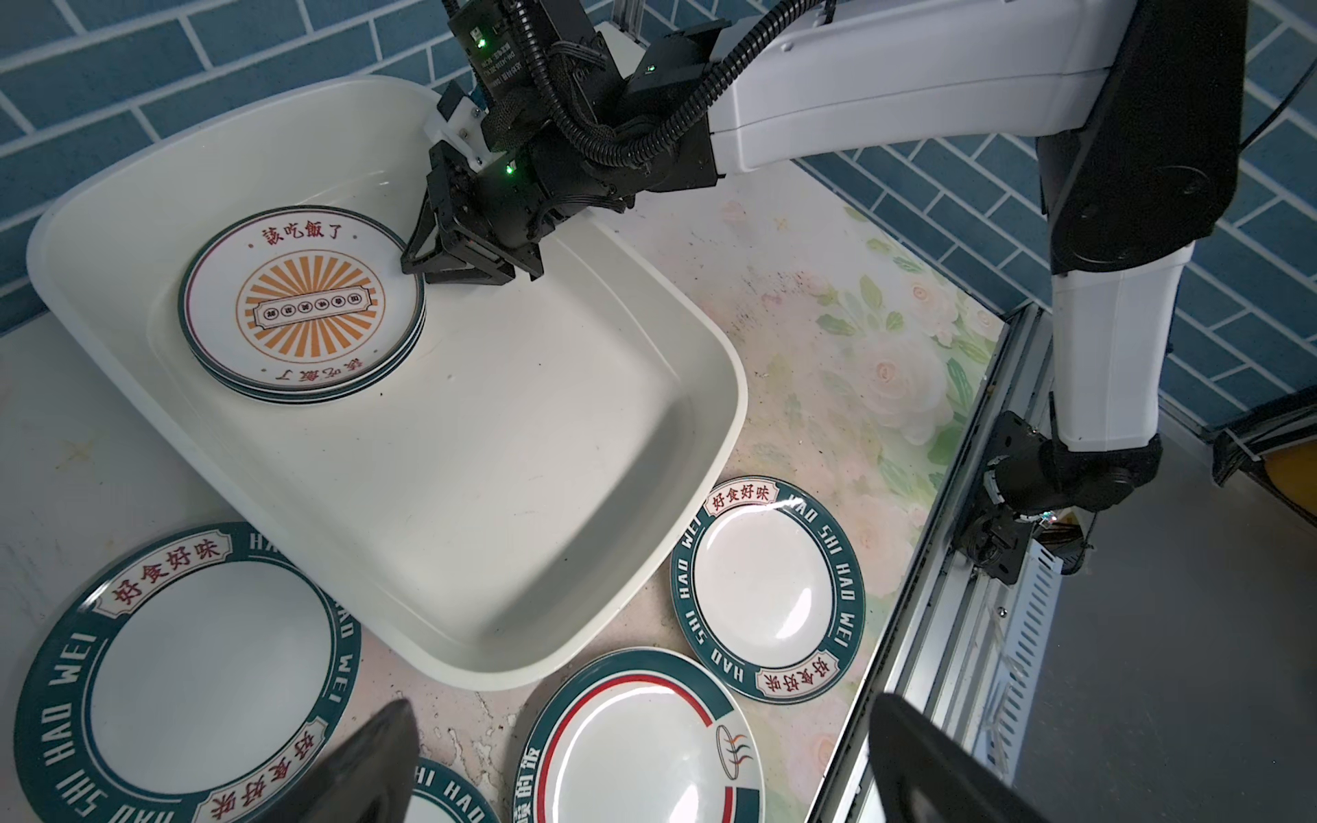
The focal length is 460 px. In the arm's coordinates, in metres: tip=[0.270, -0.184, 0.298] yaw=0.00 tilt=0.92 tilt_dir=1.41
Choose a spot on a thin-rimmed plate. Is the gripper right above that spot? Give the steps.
Thin-rimmed plate: at (642, 744)
Spot straight below the gripper: (557, 691)
Error right in the image ≈ 0.067 m
Error up in the image ≈ -0.035 m
Image right, in the arm's axes = (cos(yaw), sin(yaw)) = (cos(0.00), sin(0.00)) = (1.000, 0.000)
Image up, in the arm's axes = (-sin(yaw), cos(yaw)) = (0.000, 1.000)
Move = error right × image right + error up × image up = 0.067 × (1.000, 0.000) + (-0.035) × (0.000, 1.000) = (0.067, -0.035) m
Target = tip + move = (0.270, -0.184) + (0.067, -0.035) = (0.337, -0.219) m
Length of the move = √(0.067² + (-0.035)²) = 0.076 m
Lined up (within 0.02 m)? 0.076 ≥ 0.02, so no
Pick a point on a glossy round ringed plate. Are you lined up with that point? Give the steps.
Glossy round ringed plate: at (765, 567)
Spot straight below the gripper: (557, 691)
Error right in the image ≈ 0.184 m
Error up in the image ≈ 0.093 m
Image right, in the arm's axes = (cos(yaw), sin(yaw)) = (cos(0.00), sin(0.00)) = (1.000, 0.000)
Image up, in the arm's axes = (-sin(yaw), cos(yaw)) = (0.000, 1.000)
Move = error right × image right + error up × image up = 0.184 × (1.000, 0.000) + 0.093 × (0.000, 1.000) = (0.184, 0.093) m
Target = tip + move = (0.270, -0.184) + (0.184, 0.093) = (0.454, -0.091) m
Length of the move = √(0.184² + 0.093²) = 0.206 m
Lined up (within 0.02 m)? 0.206 ≥ 0.02, so no
